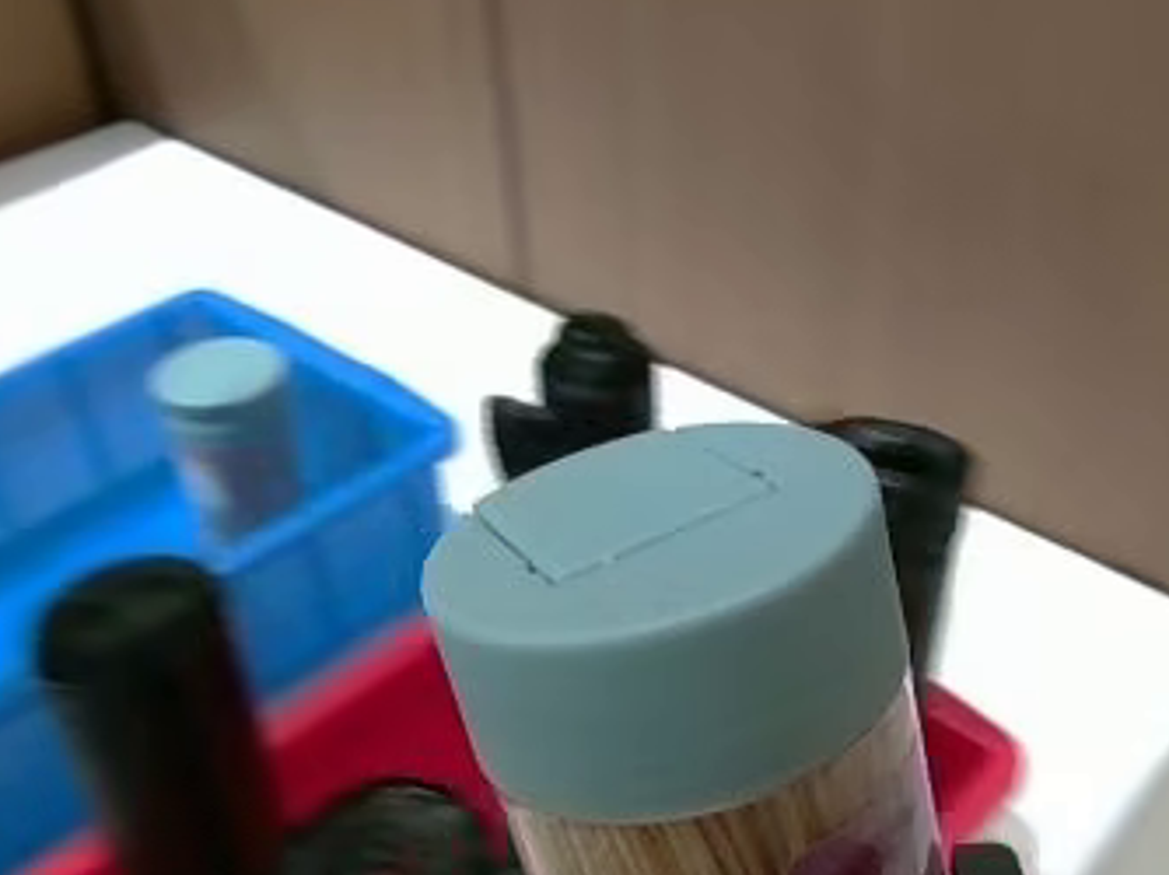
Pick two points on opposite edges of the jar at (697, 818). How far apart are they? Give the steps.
Physical size ≈ 4.1 cm
Opposite edges: (518, 850), (925, 779)
Size in pixels = √((925 − 518)² + (850 − 779)²) = 413 px
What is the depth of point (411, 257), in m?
0.779
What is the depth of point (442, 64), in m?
0.696
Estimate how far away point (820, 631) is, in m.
0.123
